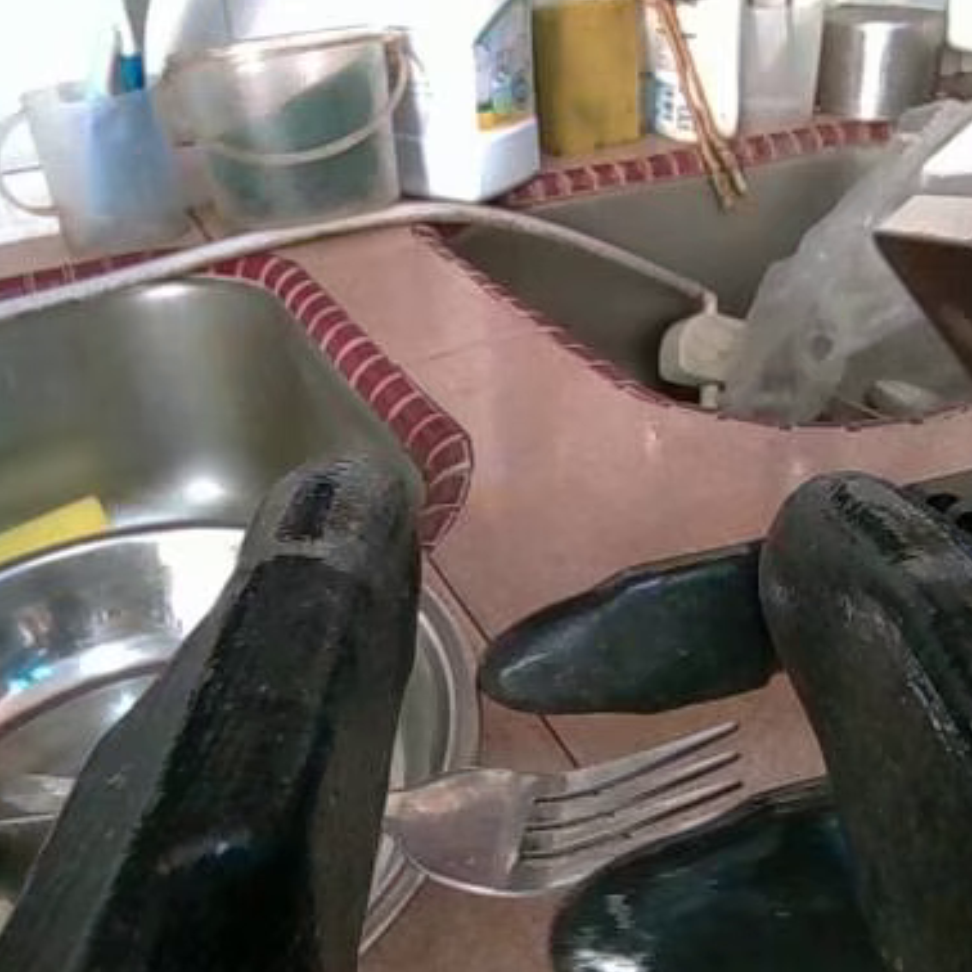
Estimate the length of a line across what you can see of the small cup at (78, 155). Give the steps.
Physical size ≈ 8.7 cm
Endpoints: (62, 83), (101, 251)
Apparent size = √((101 − 62)² + (251 − 83)²) = 172 px
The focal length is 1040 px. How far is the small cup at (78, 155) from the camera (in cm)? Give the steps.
Distance = focal length × physical size / apparent size = 1040 × 8.7 / 172 = 52.6 cm
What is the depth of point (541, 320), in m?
0.44
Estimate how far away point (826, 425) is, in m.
0.35
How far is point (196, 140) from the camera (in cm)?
51.4
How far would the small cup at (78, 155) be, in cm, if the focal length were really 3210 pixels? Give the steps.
Distance = focal length × physical size / apparent size = 3210 × 8.7 / 172 = 162.4 cm
